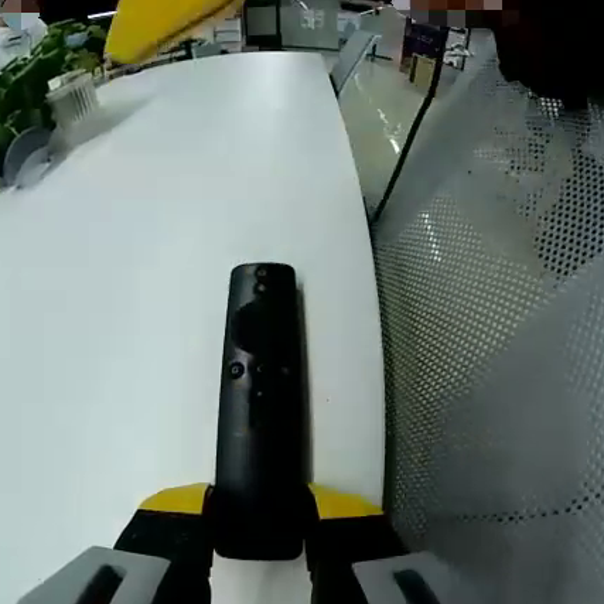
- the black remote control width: 3.6 centimeters
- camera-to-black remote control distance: 10.2 centimeters
